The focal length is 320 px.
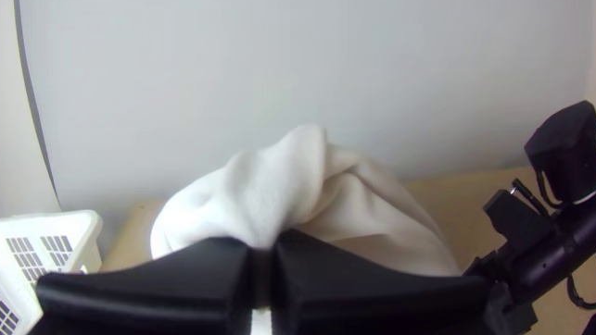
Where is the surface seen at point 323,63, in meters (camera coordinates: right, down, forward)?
(0.060, -0.228, 0.678)

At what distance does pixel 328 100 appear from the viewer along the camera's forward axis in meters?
0.716

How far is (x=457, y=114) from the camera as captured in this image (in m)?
0.753

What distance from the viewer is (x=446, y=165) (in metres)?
0.816

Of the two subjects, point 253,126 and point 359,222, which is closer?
point 359,222

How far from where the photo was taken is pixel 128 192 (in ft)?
2.605

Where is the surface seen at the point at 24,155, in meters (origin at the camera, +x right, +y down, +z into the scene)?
(-0.858, -0.025, 0.738)

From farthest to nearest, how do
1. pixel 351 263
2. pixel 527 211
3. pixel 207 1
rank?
pixel 207 1
pixel 527 211
pixel 351 263

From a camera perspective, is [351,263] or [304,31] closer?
[351,263]

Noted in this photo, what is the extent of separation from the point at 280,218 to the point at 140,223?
518 mm

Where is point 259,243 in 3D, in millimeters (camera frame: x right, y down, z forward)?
(-11, 21, 87)

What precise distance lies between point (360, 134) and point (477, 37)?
405 mm

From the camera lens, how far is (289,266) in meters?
0.062

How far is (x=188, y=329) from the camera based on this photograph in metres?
0.039

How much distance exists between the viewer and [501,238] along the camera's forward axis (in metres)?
0.447

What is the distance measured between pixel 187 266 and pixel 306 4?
670 millimetres

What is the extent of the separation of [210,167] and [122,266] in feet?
1.290

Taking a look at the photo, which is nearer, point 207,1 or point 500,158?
point 207,1

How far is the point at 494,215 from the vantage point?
9.28 inches

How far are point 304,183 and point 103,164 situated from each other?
0.838m

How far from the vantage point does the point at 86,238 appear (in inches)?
16.38

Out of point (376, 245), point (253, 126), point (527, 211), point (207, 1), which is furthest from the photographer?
point (253, 126)

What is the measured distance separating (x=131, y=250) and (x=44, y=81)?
58.0 centimetres
